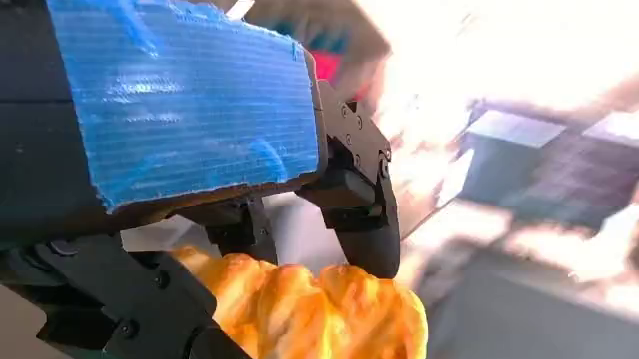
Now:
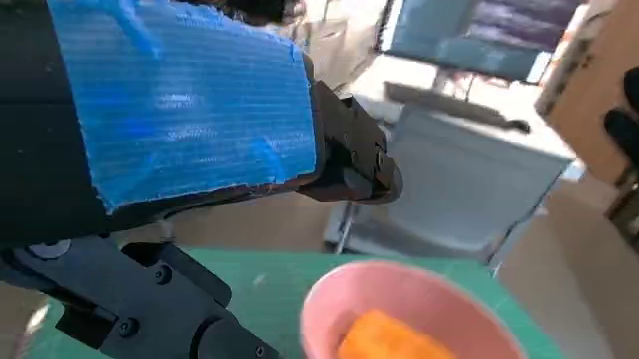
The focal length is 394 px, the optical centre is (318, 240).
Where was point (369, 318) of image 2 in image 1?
out of view
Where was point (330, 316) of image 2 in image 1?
out of view
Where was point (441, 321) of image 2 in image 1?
out of view
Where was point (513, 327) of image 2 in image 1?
out of view
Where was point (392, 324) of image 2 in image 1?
out of view
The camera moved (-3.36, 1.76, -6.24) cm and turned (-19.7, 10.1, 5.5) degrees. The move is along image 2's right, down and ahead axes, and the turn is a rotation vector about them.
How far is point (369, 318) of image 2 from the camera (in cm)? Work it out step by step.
Same point in image 1: out of view, so can't triangulate
Estimated depth ≈ 38.3 cm
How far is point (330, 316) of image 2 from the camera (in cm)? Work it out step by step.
Same point in image 1: out of view, so can't triangulate
Estimated depth ≈ 37.7 cm
